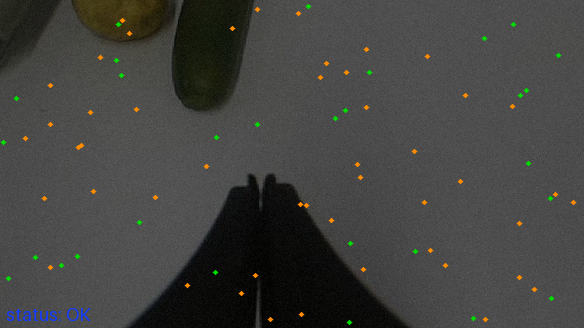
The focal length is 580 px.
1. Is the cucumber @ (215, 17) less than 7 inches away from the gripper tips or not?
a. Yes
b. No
b.
